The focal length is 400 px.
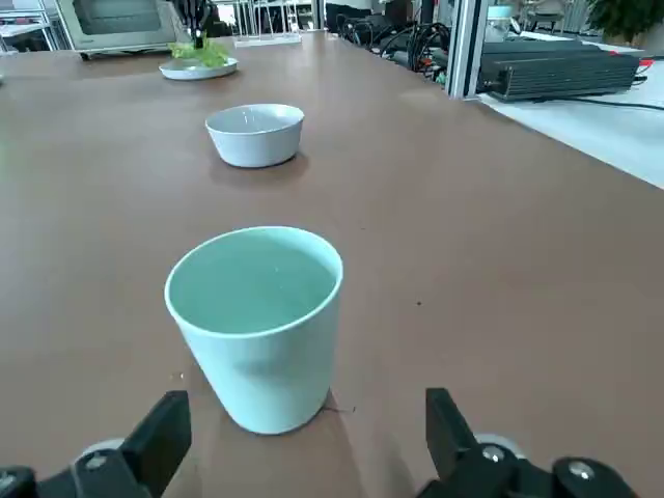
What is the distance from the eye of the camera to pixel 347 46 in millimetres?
1240

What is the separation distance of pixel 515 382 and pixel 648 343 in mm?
93

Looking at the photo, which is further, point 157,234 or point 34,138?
point 34,138

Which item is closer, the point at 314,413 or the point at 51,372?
the point at 314,413

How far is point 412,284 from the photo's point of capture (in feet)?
0.958

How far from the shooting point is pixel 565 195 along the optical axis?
1.305 feet

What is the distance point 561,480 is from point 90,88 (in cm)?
105.5

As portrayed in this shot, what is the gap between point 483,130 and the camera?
56.6cm

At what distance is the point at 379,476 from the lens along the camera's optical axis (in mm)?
181

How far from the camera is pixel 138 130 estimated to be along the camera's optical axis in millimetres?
617

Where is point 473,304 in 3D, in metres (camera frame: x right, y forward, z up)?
(0.096, 0.273, -0.037)

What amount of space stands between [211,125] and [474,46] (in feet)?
1.451

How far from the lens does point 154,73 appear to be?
99.1cm

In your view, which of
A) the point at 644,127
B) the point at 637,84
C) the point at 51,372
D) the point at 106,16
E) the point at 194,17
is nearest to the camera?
the point at 51,372

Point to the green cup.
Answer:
(253,331)

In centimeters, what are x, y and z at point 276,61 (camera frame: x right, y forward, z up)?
(-15.0, 105.7, 50.0)

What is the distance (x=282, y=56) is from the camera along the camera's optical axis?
1.131m
